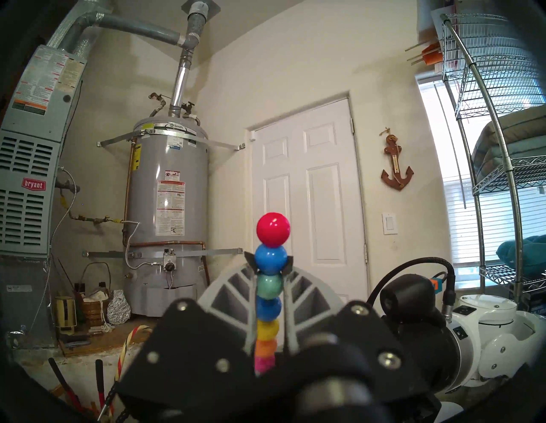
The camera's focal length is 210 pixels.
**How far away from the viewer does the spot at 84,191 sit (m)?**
1.376 meters

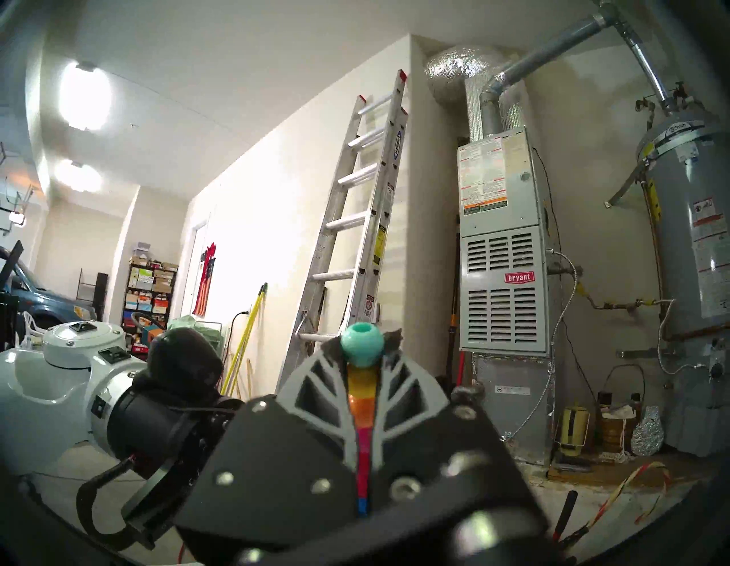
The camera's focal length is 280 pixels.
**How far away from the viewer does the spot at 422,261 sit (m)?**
1.546 meters

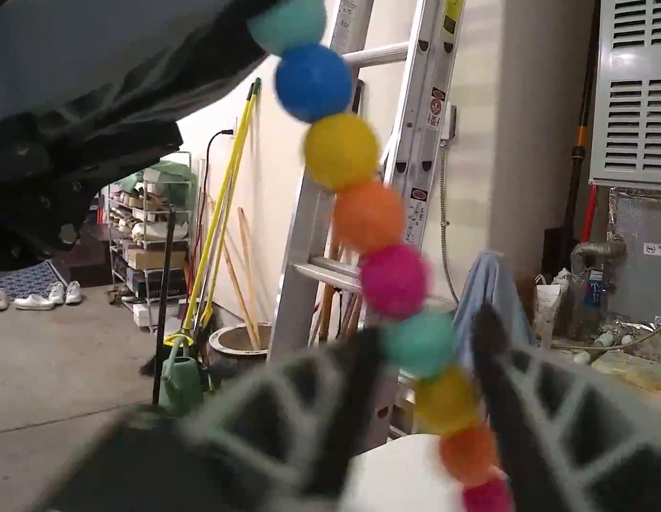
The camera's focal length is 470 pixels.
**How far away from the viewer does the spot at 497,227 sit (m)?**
1.335 meters

